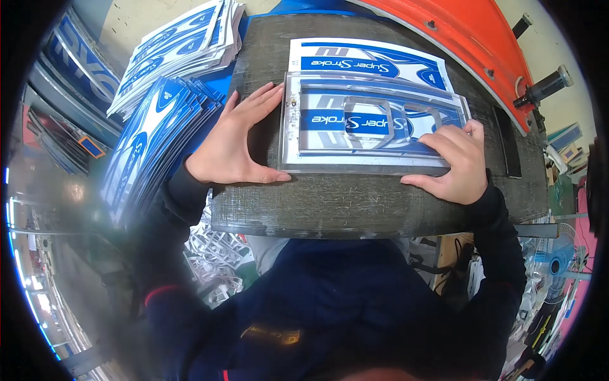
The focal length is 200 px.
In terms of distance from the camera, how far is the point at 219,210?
0.821 ft

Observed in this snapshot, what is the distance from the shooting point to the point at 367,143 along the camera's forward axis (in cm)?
24.6

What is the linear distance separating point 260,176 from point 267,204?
43 millimetres

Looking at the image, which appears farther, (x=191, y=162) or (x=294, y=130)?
(x=294, y=130)

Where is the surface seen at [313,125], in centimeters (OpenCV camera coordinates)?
(1.1, -8.4, 25.1)

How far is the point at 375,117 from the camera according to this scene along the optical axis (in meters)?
0.26

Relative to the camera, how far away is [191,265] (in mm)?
1308

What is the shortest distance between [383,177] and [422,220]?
0.09 m

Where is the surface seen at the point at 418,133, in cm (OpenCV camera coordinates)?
(17.3, -8.6, 25.5)

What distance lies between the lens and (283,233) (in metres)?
0.25

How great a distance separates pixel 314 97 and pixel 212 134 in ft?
0.48

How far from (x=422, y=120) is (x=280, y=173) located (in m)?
0.23

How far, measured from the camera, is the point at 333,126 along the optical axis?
0.826 ft

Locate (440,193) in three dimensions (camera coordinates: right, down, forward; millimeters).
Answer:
(178, 6, 214)

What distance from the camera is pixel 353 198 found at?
0.25m

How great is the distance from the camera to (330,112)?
253 mm

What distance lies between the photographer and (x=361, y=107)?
26.1 cm

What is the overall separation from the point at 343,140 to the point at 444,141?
5.26 inches

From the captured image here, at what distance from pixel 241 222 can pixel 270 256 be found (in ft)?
1.11
